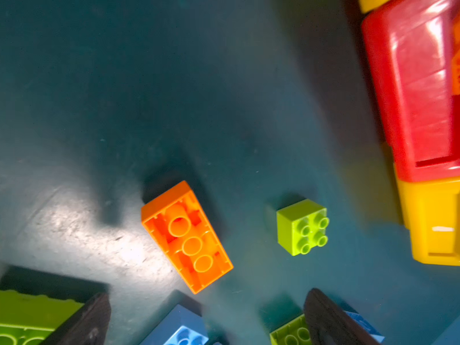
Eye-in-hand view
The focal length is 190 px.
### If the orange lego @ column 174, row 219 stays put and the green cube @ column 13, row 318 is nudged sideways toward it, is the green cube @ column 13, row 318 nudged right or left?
Right.

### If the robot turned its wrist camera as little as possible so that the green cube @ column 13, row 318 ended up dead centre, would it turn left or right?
Left.

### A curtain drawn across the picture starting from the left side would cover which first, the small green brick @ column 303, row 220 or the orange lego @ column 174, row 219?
The orange lego.

